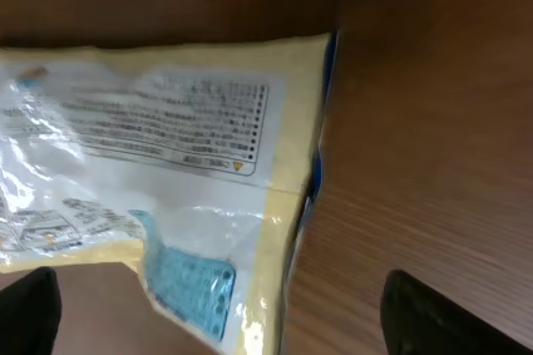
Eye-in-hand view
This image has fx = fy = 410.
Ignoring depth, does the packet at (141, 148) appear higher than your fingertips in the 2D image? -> Yes
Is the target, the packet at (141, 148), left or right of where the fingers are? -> Left
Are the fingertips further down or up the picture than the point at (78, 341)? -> Up
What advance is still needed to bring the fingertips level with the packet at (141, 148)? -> 10.1 cm
